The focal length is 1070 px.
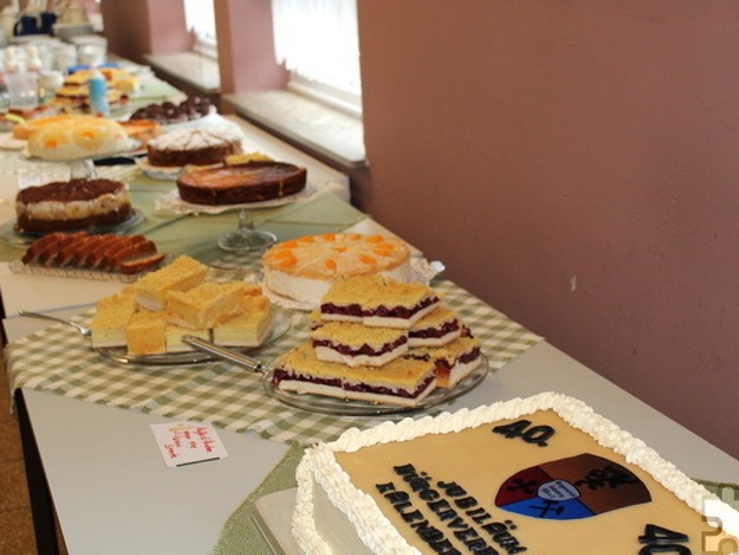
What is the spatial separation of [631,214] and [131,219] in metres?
1.10

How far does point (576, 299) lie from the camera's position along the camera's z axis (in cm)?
209

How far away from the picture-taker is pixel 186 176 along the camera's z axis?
222 cm

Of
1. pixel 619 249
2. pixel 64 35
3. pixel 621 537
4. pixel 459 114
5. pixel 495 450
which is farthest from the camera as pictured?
pixel 64 35

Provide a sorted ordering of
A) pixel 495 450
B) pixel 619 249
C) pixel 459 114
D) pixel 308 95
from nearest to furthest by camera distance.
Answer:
pixel 495 450 → pixel 619 249 → pixel 459 114 → pixel 308 95

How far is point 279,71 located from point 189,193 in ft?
6.39

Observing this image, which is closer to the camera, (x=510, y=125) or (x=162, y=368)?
(x=162, y=368)

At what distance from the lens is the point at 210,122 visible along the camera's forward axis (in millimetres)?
3466

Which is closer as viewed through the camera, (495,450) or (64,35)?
(495,450)

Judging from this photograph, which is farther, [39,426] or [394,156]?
[394,156]

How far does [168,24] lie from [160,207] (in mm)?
3257

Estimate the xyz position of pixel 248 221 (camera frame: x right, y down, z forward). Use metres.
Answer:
(-0.25, -0.12, 2.26)

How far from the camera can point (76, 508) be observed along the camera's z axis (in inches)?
48.5

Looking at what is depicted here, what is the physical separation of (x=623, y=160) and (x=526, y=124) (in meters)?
0.33

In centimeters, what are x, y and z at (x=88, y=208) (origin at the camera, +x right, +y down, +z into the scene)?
(-60, -15, 228)

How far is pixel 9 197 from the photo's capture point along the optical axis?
2.64 meters

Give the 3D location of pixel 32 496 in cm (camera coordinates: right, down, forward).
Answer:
(-56, 36, 177)

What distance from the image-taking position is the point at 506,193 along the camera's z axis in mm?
2270

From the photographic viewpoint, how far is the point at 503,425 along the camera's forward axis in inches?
42.1

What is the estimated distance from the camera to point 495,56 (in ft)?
7.29

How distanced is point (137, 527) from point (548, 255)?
119 centimetres

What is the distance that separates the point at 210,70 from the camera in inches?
181

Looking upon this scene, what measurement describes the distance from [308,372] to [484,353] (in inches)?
12.7
